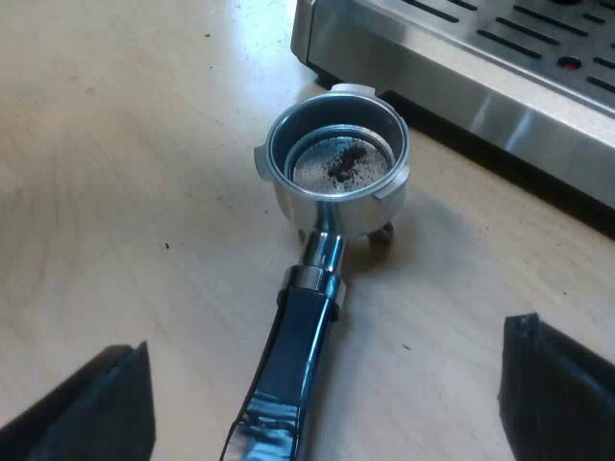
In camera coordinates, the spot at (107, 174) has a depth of 0.33 metres.
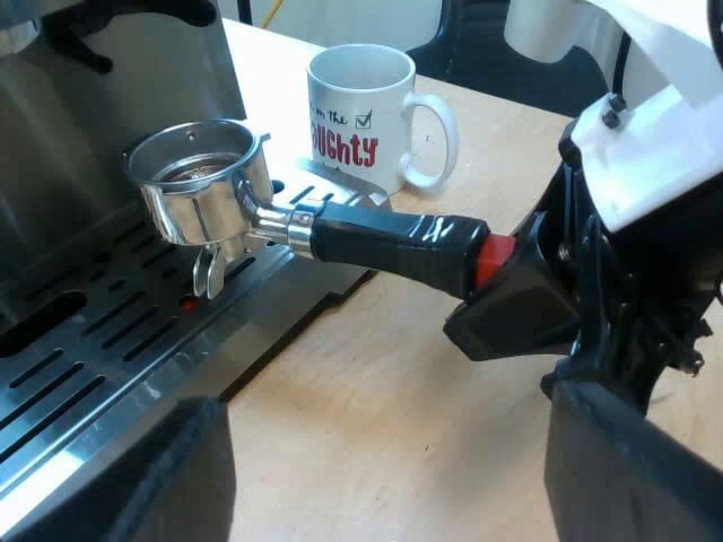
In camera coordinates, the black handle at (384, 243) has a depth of 0.27 metres.
